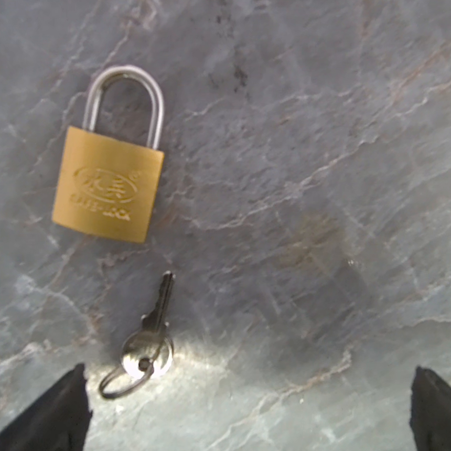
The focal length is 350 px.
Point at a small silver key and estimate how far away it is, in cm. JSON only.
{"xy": [153, 337], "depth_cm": 10.9}
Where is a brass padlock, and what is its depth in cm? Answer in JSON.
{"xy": [108, 181], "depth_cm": 9.0}
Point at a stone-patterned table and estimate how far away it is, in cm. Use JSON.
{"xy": [449, 103], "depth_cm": 10.5}
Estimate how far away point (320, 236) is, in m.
0.108
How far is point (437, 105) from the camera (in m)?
0.104
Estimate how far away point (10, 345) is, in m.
0.106
